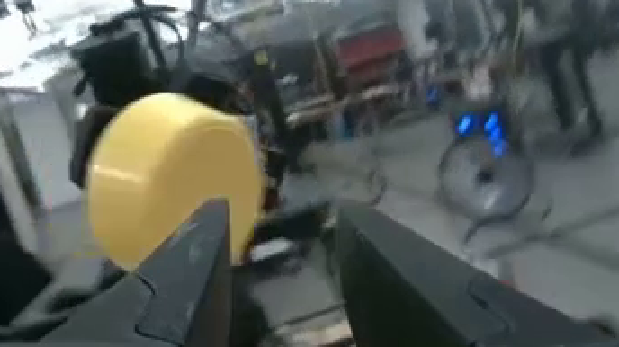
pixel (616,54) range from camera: 181 in
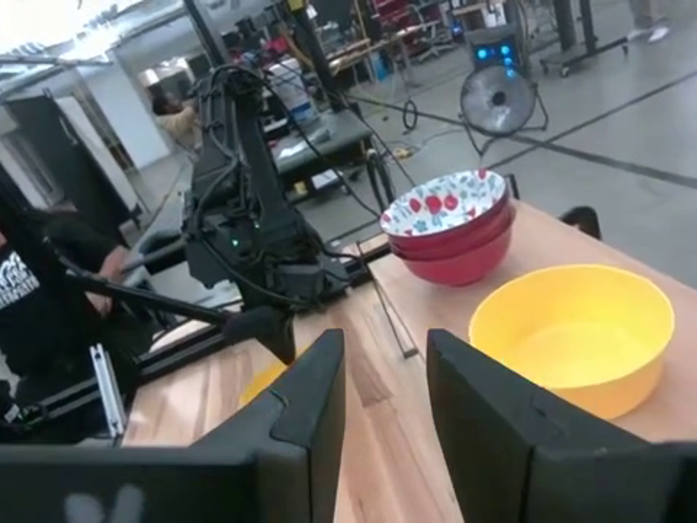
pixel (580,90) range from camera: 159 in
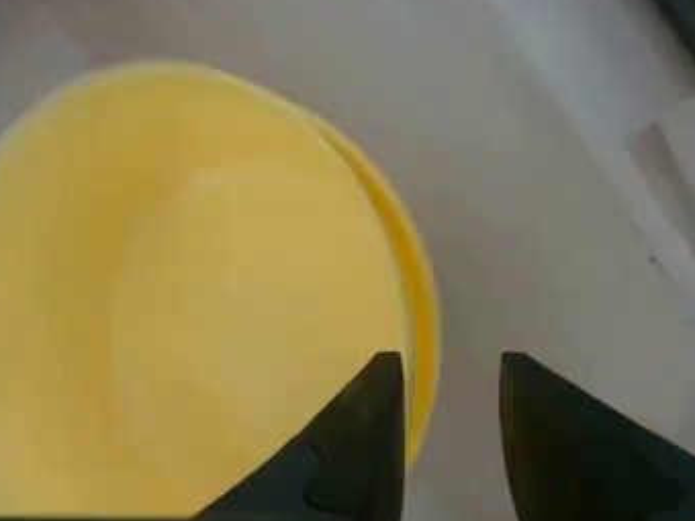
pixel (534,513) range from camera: 3 in
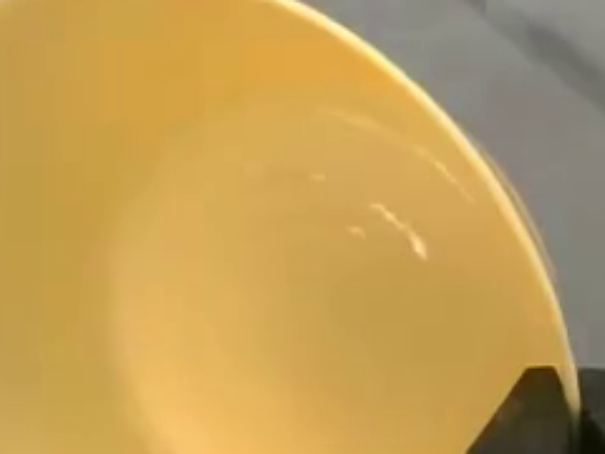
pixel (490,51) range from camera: 91 in
